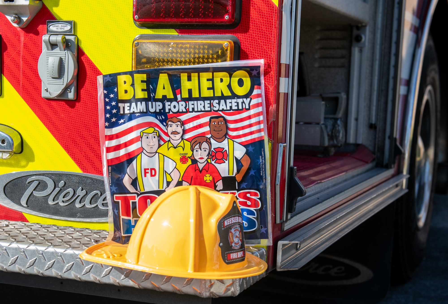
1. In this image, which is closer: the helmet brim or the truck tire? Tell me briefly.
The helmet brim.
2. Verify: the silver trim panel at column 335, row 224 has smaller depth from the camera than the spot at pixel column 232, row 178.
No.
3. distance camera the yellow plastic fire helmet
(Unit: meters) A rough figure will do. Answer in a sentence.
That's 1.1 meters.
4. Could you work out the distance between the truck tire at column 418, row 174 and the fire safety poster at column 185, row 139 in meters? A rough figure will do. Tell me briefly.
Approximately 1.4 meters.
5. From this vantage point, how far off is the fire safety poster in meters? A rough figure will do. Tell me briefly.
About 1.2 meters.
6. Depth to the spot at pixel column 67, row 41, please. (Unit: meters) A rough figure will do. Tell me briefly.
Roughly 1.3 meters.
7. how far away is the spot at pixel column 108, row 131 from the camera in this shot
(Unit: meters) A rough figure will do. Answer in a sentence.
The depth is 1.2 meters.
8. How far is the helmet brim at column 121, row 261 away from the silver trim panel at column 335, row 224 in meters? A rough figure will do. Tell me briefly.
Looks like 0.6 meters.
